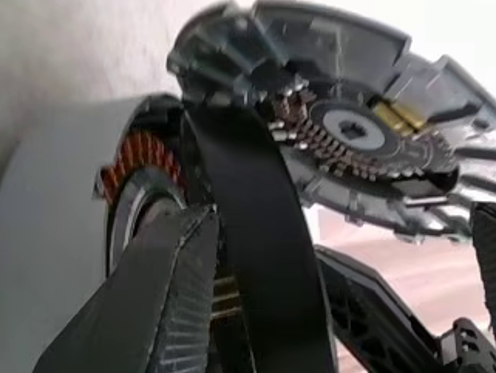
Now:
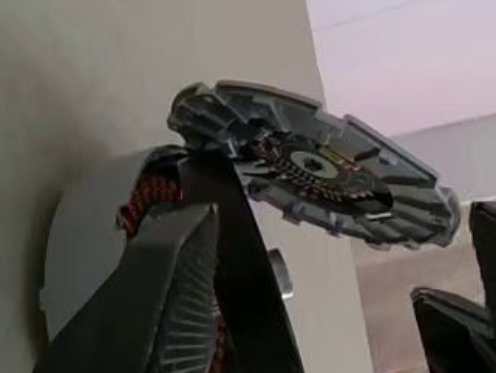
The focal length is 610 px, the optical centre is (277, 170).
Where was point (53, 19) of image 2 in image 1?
out of view
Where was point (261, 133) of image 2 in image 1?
[293, 84]
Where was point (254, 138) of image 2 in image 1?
[279, 91]
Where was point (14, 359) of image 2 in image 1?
out of view
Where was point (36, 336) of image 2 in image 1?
out of view
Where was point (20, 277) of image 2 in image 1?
out of view
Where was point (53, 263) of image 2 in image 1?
out of view
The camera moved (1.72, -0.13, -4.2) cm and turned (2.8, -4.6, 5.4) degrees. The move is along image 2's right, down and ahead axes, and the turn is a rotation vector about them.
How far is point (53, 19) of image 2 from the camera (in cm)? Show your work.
Match in image 1: out of view, so can't triangulate
Estimated depth ≈ 18.9 cm
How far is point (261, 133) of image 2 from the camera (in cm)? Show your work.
Match in image 1: (293, 84)
Lens distortion: small
Without the rotation = (293, 84) rotated by (-2.8, 4.6, -5.4) degrees = (335, 110)
Disparity in x = 335 - 261 = 74 px
Pixels from centre = 335 - 277 = 58 px
Depth = (focal length × move right - pixels from centre × move ahead) / disparity = (610 × 1.72 - 58 × (-4.2)) / 74 = (1049.2 - (-243.6)) / 74 = 1292.8 / 74 = 17.5 cm
